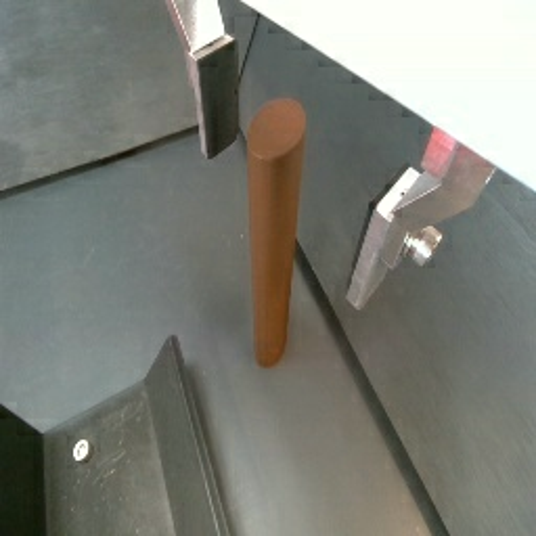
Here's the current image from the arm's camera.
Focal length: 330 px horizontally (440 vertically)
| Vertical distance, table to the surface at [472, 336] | 58mm. |
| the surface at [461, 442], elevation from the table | 33mm. |
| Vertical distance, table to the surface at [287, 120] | 150mm. |
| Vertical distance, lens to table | 235mm. |
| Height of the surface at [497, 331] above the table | 65mm. |
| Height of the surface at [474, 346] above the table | 56mm. |
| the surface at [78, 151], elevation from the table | 15mm. |
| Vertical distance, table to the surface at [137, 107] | 29mm. |
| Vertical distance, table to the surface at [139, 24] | 76mm. |
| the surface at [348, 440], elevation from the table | 0mm. |
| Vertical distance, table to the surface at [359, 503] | 0mm. |
